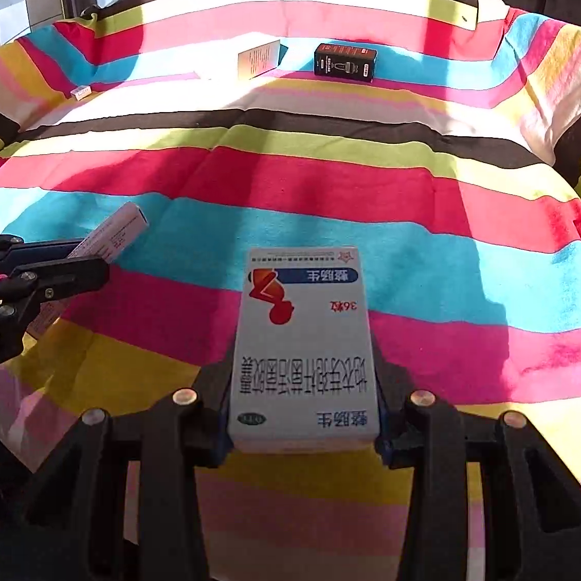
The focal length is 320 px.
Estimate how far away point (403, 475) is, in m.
0.093
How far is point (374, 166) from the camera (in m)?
0.216
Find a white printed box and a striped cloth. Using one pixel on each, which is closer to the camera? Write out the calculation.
White printed box: pixel (304, 392), depth ≈ 7.9 cm
Striped cloth: pixel (490, 179), depth ≈ 21.3 cm
Comparison: 7.9 < 21.3
Closer to the camera: white printed box
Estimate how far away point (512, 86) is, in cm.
29.2
